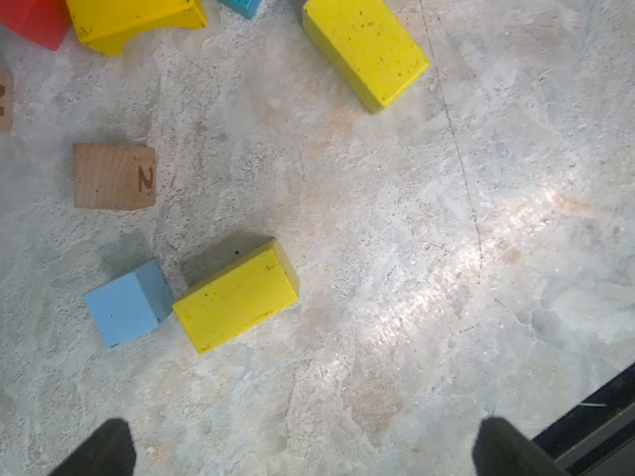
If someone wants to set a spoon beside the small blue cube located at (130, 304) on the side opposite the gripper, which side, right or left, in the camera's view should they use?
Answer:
left
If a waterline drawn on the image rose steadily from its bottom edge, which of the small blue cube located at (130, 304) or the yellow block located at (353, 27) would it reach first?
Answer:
the small blue cube
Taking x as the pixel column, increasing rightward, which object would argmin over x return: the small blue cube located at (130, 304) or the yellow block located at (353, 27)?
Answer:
the small blue cube
